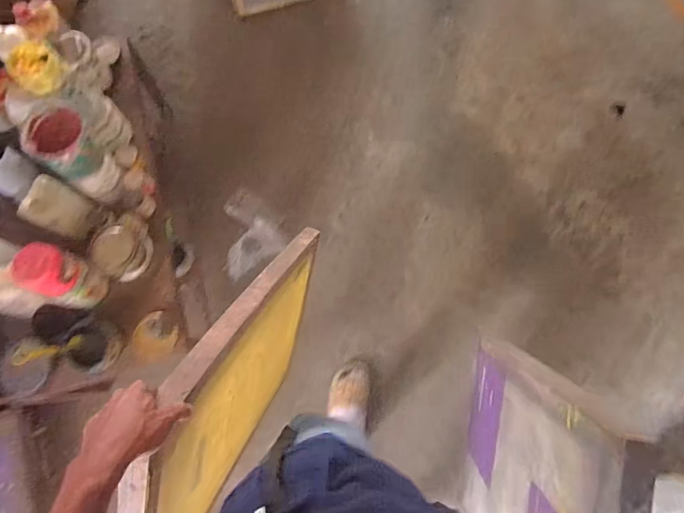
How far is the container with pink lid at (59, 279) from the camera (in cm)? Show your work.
Endpoints: (14, 256), (104, 297)
Real span ~ 21.7 cm
Span in pixels = sqrt((104 - 14)**2 + (297 - 256)**2) = 99 px
Focal length ~ 450 px
Distance = focal length * real span / span in pixels = 450 * 21.7 / 99 = 98.6 cm
